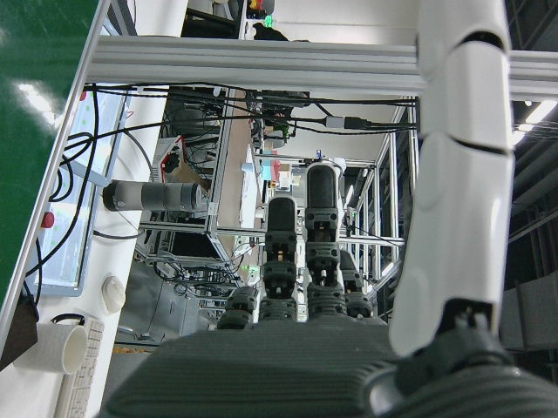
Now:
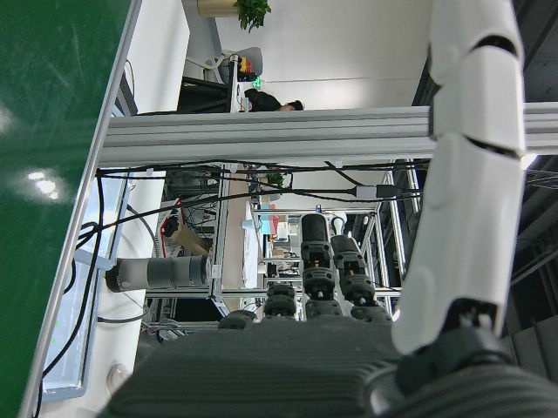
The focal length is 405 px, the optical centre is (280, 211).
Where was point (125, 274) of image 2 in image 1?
[121, 195]
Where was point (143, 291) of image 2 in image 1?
[138, 212]
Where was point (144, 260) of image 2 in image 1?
[139, 183]
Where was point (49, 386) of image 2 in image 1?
[48, 281]
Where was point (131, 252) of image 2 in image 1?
[127, 174]
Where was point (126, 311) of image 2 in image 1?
[121, 230]
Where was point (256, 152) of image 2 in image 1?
[237, 77]
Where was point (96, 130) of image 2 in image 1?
[87, 38]
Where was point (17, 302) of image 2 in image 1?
[18, 168]
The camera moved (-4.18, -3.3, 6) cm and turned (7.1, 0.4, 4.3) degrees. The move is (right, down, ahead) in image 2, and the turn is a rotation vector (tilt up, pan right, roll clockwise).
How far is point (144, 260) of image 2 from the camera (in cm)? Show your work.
In image 1: (139, 183)
Lens distortion: small
Corrected for the turn = (139, 183) rotated by (-7.1, -0.4, -4.3) degrees = (136, 244)
Disparity in y = 244 − 260 = -16 px
Pixels from centre = 244 − 211 = 33 px
Depth = (focal length × move down − pixels from centre × move ahead) ÷ disparity = (405 × (-3.3) − 33 × 6) ÷ (-16) = (-1336.5 − 198) ÷ (-16) = -1534.5 ÷ (-16) = 95.9 cm
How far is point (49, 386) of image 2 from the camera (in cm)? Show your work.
In image 1: (48, 281)
Lens distortion: small
Corrected for the turn = (48, 281) rotated by (-7.1, -0.4, -4.3) degrees = (45, 353)
Disparity in y = 353 − 386 = -33 px
Pixels from centre = 353 − 211 = 142 px
Depth = (focal length × move down − pixels from centre × move ahead) ÷ disparity = (405 × (-3.3) − 142 × 6) ÷ (-33) = (-1336.5 − 852) ÷ (-33) = -2188.5 ÷ (-33) = 66.3 cm
